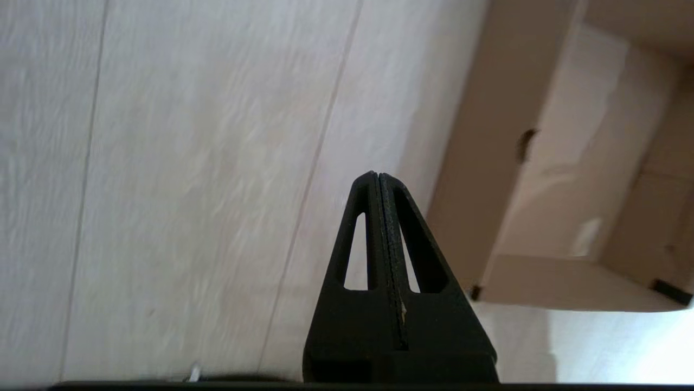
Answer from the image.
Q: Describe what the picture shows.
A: A black gripper with its fingers together points over a pale wood-look surface, with an open brown cardboard box on the right.
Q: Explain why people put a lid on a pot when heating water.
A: A lid keeps the heat in, so the water boils faster.
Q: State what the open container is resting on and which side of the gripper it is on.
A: The cardboard box is on the pale wood-look surface, to the right of the gripper.
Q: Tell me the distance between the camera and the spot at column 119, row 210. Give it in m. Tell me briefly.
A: I'd estimate 0.307m.
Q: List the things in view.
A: black gripper, cardboard box, pale wood-look floor
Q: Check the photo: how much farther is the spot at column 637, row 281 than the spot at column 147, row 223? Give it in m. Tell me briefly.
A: Roughly 0.131m farther from the camera.
